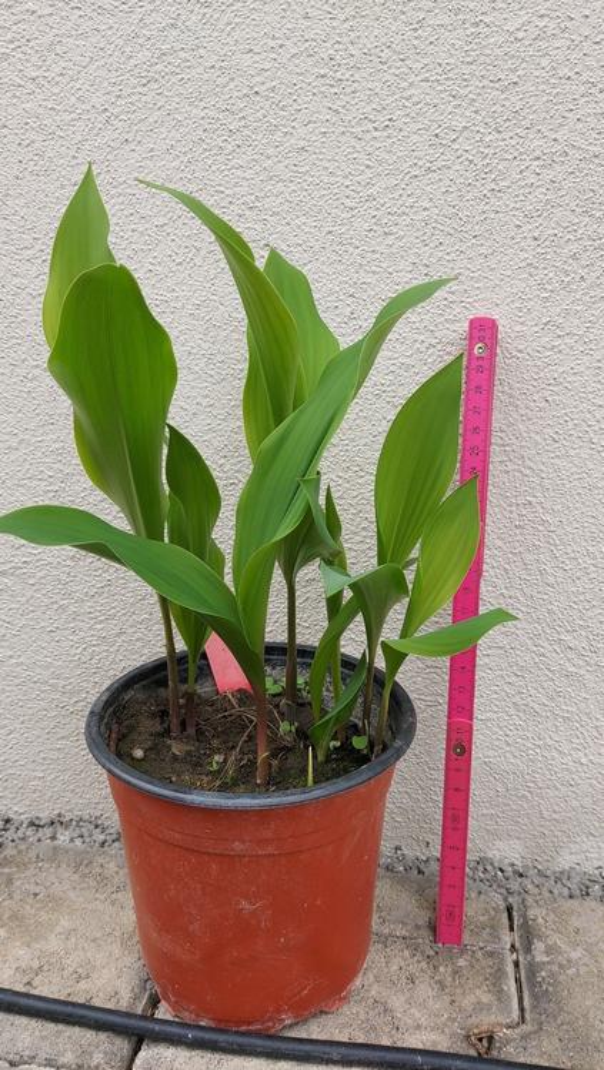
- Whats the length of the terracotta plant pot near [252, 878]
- It's 168 mm long.
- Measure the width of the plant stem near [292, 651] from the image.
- That'd be about 4 mm.
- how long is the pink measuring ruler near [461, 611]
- 314 mm, roughly.
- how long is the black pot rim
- Roughly 143 mm at its longest.
